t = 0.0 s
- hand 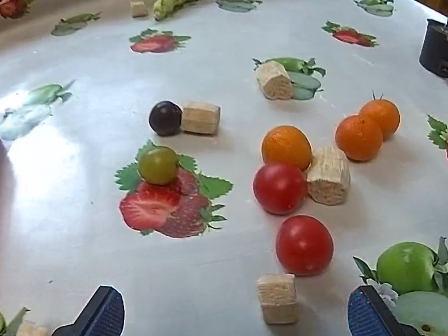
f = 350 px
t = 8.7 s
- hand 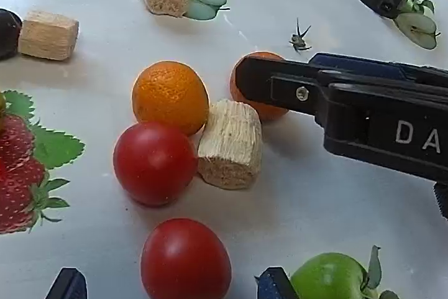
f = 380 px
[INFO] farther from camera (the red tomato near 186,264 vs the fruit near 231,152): the fruit
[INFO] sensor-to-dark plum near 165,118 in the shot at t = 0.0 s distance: 25 cm
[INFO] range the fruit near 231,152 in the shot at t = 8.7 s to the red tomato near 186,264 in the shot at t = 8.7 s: 5 cm
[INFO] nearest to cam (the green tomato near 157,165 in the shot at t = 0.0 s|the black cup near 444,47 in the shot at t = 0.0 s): the green tomato
